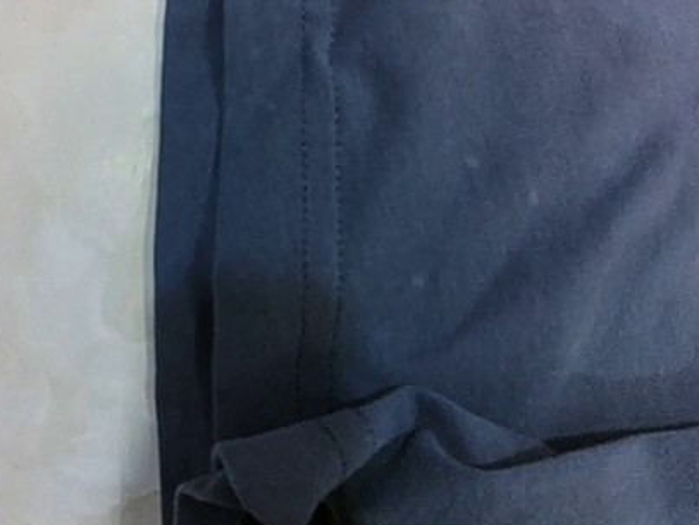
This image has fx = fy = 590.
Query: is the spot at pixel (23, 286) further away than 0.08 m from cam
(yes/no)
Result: yes
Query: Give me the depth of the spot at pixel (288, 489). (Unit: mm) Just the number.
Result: 90
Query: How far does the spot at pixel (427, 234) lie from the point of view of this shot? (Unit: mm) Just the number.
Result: 113
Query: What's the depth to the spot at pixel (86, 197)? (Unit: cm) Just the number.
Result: 11.1
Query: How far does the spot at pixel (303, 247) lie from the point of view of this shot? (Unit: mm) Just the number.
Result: 110
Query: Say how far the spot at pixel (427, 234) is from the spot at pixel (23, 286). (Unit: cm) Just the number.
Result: 8.4
